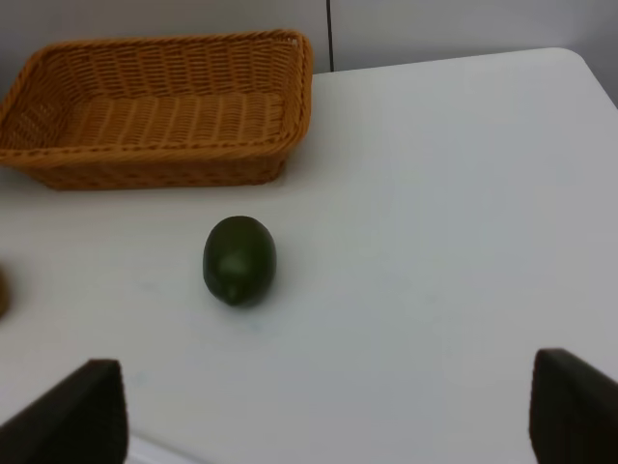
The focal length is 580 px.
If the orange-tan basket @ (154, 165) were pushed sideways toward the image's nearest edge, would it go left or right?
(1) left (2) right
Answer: 1
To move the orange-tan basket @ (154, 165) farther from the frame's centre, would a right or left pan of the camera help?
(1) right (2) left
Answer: 1
